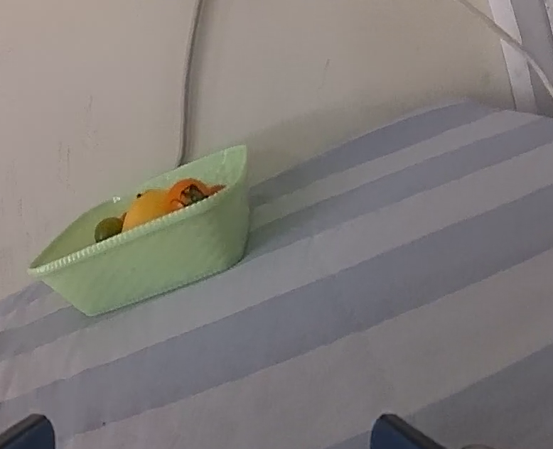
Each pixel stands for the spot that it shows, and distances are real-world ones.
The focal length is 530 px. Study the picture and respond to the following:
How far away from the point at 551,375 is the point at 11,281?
53.0 cm

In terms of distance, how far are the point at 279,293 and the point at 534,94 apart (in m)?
0.406

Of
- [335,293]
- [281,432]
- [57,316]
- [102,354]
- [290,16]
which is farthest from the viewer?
[290,16]

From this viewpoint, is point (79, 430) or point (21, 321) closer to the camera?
point (79, 430)

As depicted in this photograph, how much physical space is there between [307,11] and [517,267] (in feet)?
1.171

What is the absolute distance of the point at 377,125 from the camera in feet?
1.789

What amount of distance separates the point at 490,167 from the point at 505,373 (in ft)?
0.662

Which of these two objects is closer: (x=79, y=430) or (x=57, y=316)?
(x=79, y=430)

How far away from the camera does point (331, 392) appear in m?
0.206

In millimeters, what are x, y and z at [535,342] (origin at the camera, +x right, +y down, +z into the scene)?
(103, 42, 187)

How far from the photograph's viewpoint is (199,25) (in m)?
0.481

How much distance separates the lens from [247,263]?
0.346 m

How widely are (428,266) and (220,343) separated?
0.115 metres

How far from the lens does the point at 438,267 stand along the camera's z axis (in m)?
0.259

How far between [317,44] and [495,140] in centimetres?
20.6

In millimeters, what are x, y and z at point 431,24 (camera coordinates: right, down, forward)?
(166, -215, 519)

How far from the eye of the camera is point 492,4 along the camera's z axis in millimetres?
515

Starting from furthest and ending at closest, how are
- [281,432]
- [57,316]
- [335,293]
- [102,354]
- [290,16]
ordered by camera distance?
[290,16] > [57,316] > [102,354] > [335,293] > [281,432]

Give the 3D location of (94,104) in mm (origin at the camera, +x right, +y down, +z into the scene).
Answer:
(-174, -121, 487)

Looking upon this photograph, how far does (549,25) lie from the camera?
0.490m

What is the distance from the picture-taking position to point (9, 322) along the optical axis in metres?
0.432

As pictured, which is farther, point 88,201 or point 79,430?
point 88,201

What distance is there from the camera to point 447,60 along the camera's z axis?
0.535 metres
